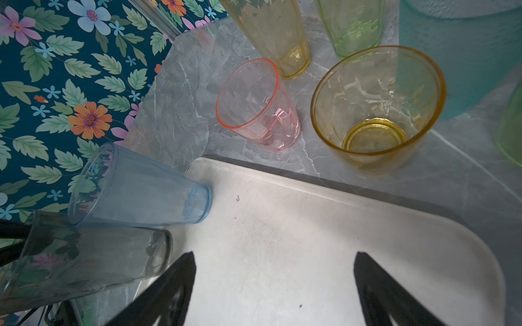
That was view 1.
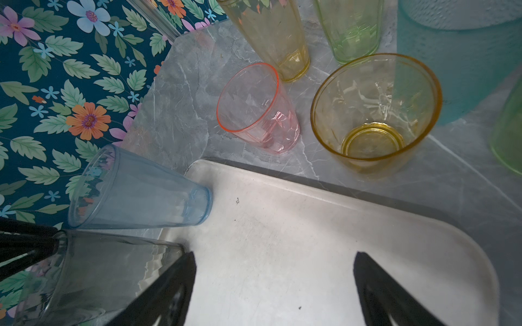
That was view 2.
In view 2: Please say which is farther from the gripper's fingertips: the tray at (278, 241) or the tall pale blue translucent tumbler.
tall pale blue translucent tumbler
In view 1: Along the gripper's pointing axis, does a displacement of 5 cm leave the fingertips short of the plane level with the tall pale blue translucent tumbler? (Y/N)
Y
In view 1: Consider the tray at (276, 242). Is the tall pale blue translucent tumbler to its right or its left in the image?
left
